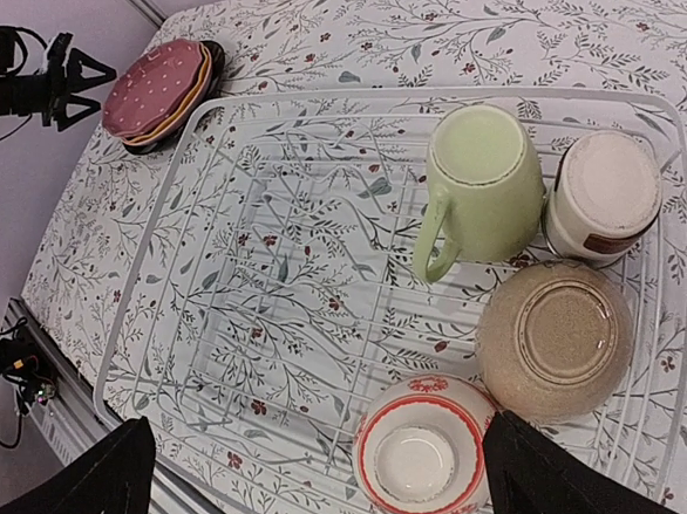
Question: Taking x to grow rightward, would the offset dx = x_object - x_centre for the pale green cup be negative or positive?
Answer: Positive

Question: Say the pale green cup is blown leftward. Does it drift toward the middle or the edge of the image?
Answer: The middle

